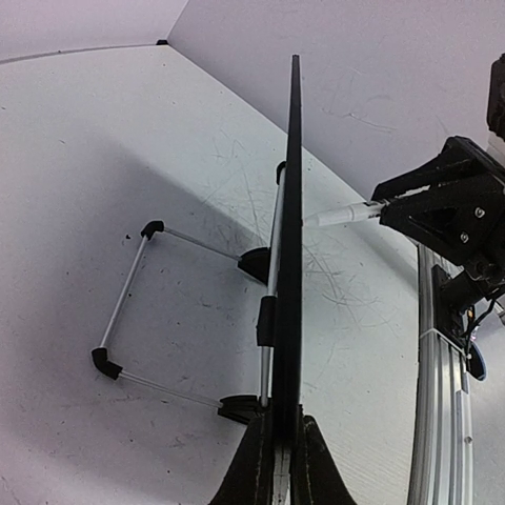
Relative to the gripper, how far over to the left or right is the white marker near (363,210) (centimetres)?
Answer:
4.4 cm right
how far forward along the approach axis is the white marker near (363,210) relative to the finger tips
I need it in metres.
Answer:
0.127 m
